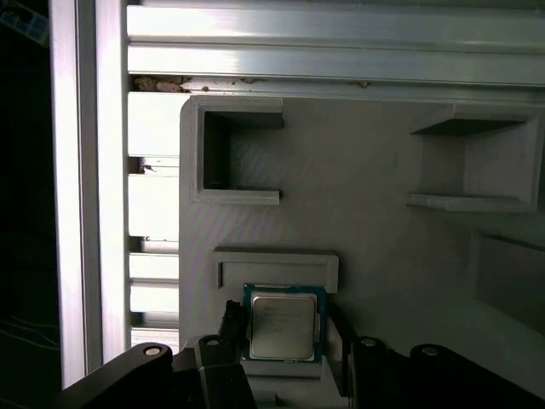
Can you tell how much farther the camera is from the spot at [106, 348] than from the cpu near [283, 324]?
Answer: about 24 millimeters
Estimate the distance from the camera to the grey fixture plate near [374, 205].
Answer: about 159 millimeters
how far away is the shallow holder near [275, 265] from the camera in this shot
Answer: about 156 millimeters
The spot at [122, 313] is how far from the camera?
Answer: about 175 millimeters
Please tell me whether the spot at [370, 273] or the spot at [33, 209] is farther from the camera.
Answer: the spot at [33, 209]
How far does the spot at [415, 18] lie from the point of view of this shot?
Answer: about 159 millimeters
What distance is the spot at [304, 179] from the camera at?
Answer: about 159 millimeters
